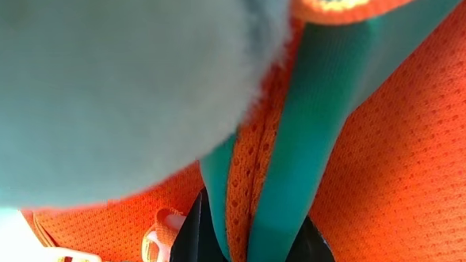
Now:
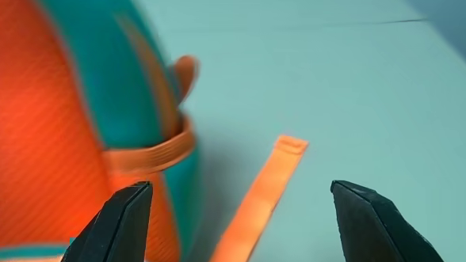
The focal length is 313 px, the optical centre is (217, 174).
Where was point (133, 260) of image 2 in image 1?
on the gripper
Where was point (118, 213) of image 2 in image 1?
on the gripper
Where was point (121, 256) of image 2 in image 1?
on the gripper
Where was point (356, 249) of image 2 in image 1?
on the gripper
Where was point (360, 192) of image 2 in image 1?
on the gripper
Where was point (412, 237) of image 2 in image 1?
on the gripper
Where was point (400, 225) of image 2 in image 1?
on the gripper
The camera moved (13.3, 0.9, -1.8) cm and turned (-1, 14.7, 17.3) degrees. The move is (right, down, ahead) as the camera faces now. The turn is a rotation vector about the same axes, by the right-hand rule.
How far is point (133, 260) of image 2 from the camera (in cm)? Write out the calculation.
Match in image 1: it moves with the camera, so can't triangulate
Depth by eye ≈ 9.7 cm
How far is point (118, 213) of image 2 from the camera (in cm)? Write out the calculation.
Match in image 1: it moves with the camera, so can't triangulate
Depth by eye ≈ 9.4 cm
